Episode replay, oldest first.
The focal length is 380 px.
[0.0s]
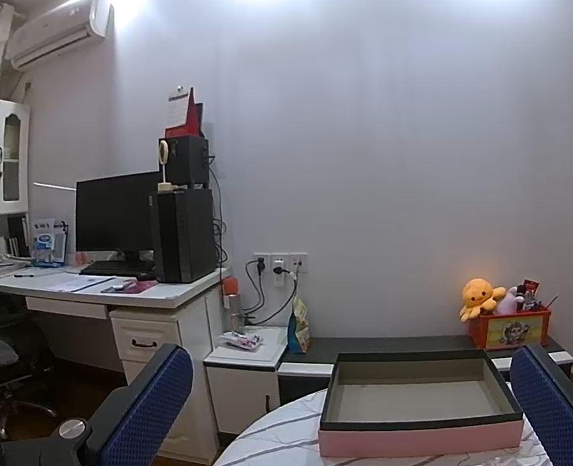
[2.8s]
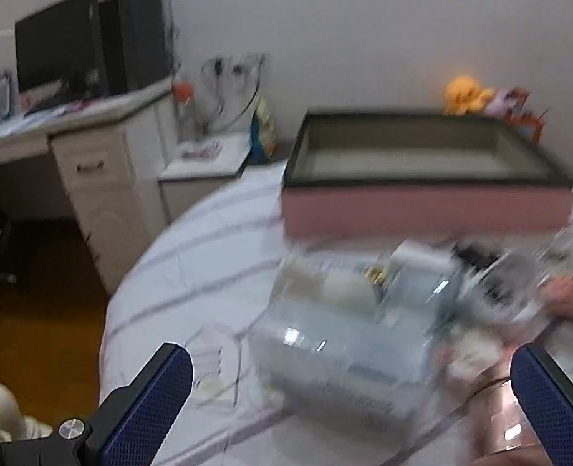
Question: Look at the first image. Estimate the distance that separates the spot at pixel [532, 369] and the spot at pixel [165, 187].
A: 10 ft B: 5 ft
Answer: B

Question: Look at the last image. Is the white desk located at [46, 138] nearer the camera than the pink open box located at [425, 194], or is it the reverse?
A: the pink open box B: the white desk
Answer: A

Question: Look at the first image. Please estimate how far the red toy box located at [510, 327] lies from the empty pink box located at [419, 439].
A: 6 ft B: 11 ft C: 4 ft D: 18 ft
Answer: C

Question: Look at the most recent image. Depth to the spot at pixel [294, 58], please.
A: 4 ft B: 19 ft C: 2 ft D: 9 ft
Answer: A

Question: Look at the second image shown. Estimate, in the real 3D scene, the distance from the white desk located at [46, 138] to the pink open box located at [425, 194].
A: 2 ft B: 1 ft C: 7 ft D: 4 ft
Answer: D

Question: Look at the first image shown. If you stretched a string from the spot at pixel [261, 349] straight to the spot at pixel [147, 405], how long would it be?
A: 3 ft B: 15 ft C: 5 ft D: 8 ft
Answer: C

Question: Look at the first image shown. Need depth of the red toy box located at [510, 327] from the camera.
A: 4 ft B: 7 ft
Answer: A

